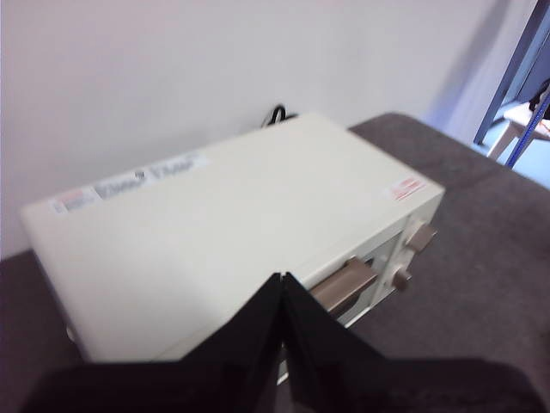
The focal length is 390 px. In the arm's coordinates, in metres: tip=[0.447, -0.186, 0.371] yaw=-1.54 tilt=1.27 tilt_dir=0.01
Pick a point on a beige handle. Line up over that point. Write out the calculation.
Beige handle: at (343, 289)
Where the gripper would land: below the image
Error right in the image ~ 0.061 m
Error up in the image ~ 0.135 m
Image right, in the arm's axes = (cos(yaw), sin(yaw)) = (cos(-1.54), sin(-1.54)) = (0.031, -1.000)
Image up, in the arm's axes = (-sin(yaw), cos(yaw)) = (1.000, 0.031)
Move = error right * image right + error up * image up = 0.061 * (0.031, -1.000) + 0.135 * (1.000, 0.031) = (0.137, -0.057) m
New position = tip + move = (0.447, -0.186) + (0.137, -0.057) = (0.584, -0.243) m
Distance to move = sqrt(0.137**2 + (-0.057)**2) = 0.148 m
Lined up before moving (within 0.02 m)? 0.148 >= 0.02, so no
